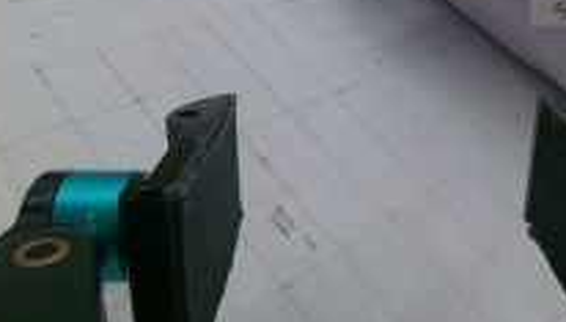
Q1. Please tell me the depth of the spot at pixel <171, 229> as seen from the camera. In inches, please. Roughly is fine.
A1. It's 3 inches away.

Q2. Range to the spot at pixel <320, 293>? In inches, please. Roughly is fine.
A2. Estimated at 6 inches.

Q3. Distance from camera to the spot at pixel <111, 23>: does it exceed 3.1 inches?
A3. Yes

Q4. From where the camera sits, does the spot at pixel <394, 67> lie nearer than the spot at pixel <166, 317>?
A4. No

